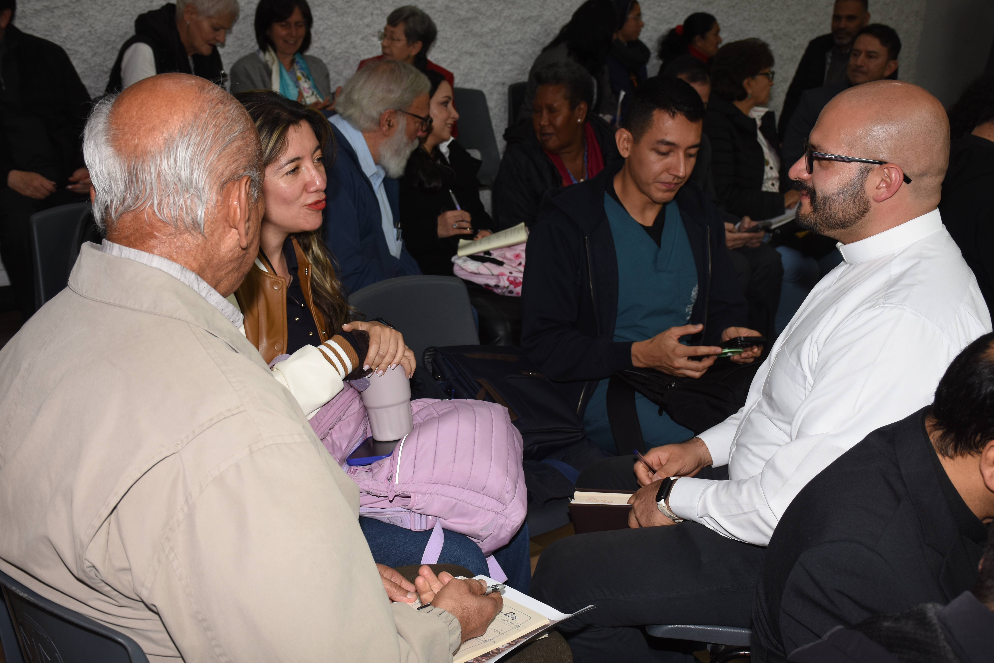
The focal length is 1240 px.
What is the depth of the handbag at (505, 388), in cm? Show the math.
Edges: (432, 346), (558, 449)
Physical span ~ 32.9 cm
Span in pixels = sqrt((558 - 432)**2 + (449 - 346)**2) = 163 px
Depth = focal length * physical span / span in pixels = 1240 * 32.9 / 163 = 250.3 cm
